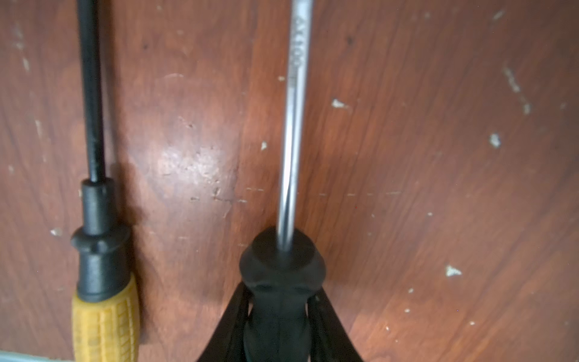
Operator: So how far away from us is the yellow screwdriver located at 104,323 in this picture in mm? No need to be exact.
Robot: around 80 millimeters
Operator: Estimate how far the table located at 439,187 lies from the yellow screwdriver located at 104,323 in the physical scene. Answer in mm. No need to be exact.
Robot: around 140 millimeters
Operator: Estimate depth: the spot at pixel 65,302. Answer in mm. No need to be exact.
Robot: around 94 millimeters
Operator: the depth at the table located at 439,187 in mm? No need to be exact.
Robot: around 78 millimeters
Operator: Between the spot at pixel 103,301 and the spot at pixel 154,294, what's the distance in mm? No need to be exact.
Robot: around 18 millimeters
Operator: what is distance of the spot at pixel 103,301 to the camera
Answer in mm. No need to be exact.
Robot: around 79 millimeters
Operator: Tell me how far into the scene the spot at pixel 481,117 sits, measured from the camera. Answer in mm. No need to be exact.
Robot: around 69 millimeters
